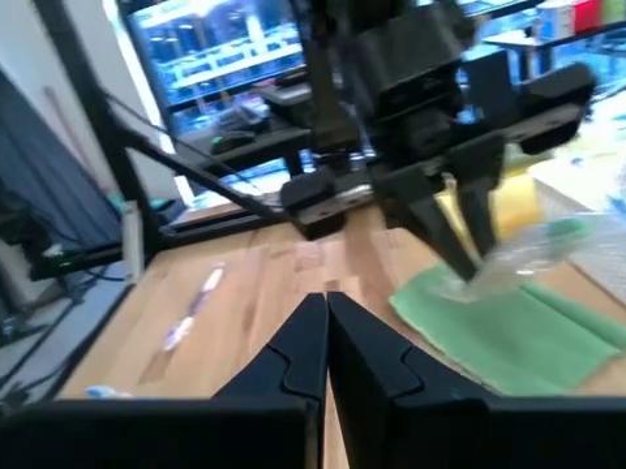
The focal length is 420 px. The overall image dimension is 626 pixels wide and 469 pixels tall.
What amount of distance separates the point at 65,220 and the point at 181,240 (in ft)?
7.943

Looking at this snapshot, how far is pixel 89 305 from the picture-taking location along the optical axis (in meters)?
2.523

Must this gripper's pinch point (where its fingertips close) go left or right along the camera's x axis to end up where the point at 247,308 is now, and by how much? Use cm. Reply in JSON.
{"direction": "left", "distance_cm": 8.8}

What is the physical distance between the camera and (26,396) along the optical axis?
439mm

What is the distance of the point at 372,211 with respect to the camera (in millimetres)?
691

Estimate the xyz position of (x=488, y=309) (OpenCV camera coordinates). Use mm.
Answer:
(164, 70, 404)

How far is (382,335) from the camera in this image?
0.079 metres

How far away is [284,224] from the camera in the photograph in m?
0.740

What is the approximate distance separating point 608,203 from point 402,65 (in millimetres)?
334

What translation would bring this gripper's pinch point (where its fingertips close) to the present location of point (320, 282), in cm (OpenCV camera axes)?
(0.4, 4.2, 43.4)

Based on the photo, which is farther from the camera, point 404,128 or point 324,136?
point 324,136

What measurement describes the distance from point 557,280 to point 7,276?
3032 mm

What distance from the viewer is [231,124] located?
1282 mm

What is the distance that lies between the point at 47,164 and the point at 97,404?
3.321 meters

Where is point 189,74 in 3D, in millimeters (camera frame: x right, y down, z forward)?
(-1019, -1319, 3434)

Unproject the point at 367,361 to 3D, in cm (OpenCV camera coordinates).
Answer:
(0.9, 2.1, 6.9)

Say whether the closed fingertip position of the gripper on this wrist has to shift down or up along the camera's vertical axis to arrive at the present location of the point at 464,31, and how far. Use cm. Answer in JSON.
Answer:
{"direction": "up", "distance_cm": 11.4}

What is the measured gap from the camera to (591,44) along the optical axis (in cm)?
314.1

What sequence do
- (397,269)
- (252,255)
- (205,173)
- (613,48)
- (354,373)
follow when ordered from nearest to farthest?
(354,373) → (397,269) → (252,255) → (205,173) → (613,48)

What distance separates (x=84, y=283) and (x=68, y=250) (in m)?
2.313

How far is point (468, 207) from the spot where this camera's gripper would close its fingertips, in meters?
0.147

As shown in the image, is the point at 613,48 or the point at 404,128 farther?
the point at 613,48

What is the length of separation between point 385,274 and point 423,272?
0.048 m

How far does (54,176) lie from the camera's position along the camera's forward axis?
110.67 inches

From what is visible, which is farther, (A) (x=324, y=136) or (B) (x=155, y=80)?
(B) (x=155, y=80)

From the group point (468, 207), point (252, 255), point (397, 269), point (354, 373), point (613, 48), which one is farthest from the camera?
point (613, 48)

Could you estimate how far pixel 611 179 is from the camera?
18.53 inches
